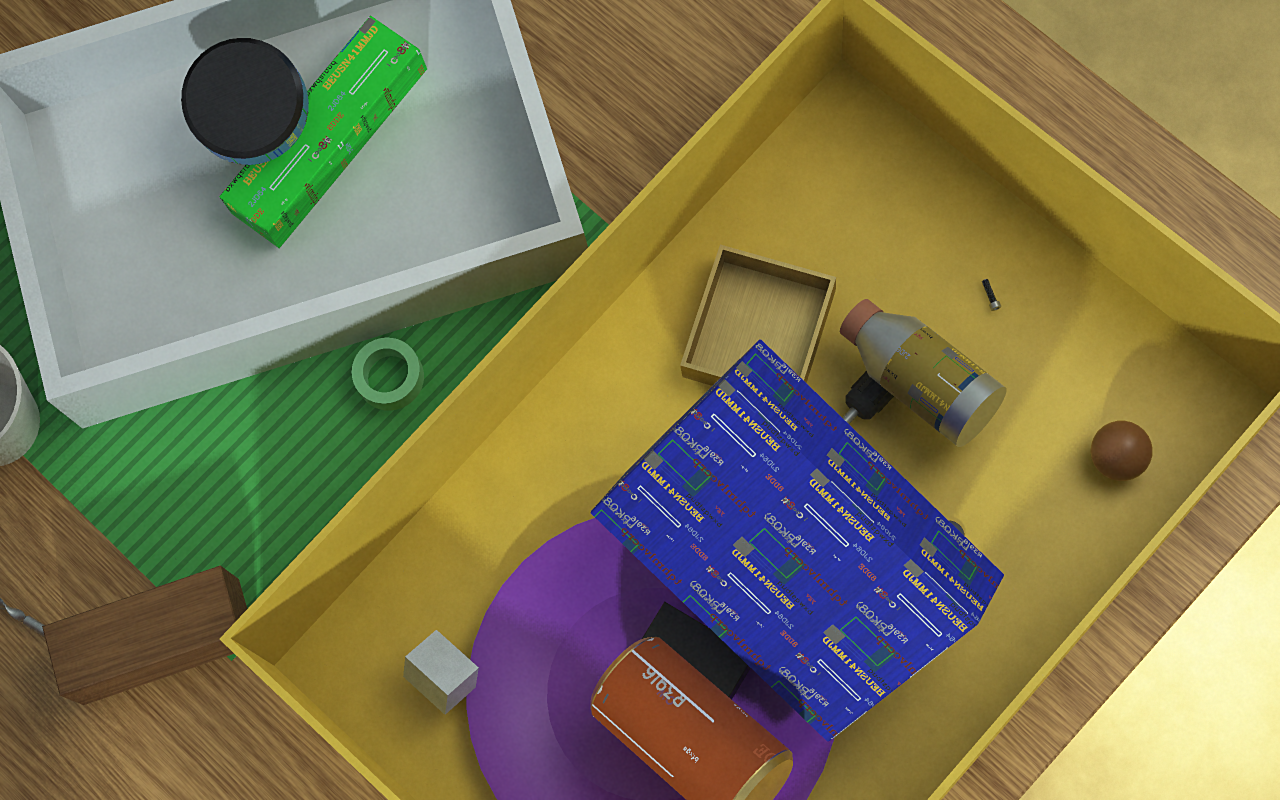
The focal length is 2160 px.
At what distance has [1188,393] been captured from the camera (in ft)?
4.85

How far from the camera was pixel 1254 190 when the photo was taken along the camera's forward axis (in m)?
2.20

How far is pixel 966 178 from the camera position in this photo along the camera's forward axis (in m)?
1.53

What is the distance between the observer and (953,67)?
1430 mm

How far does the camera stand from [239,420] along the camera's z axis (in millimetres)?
1525

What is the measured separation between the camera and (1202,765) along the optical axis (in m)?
2.05

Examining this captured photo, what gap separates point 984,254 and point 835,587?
0.31 metres

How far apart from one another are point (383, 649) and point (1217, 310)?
603 mm

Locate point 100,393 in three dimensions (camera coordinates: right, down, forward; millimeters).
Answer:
(-369, -4, 1477)

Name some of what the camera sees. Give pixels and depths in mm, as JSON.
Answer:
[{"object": "tray", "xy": [756, 312], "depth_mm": 1514}]

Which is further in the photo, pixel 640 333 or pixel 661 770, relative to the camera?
pixel 640 333

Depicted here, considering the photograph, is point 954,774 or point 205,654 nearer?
point 954,774

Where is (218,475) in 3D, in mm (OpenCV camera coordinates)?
(-296, 53, 1515)

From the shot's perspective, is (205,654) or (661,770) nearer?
(661,770)

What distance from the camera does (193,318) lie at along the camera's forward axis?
5.068 ft

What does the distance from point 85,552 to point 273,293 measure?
0.736 feet

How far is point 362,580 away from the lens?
58.53 inches

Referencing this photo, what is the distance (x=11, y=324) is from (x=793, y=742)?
635 mm
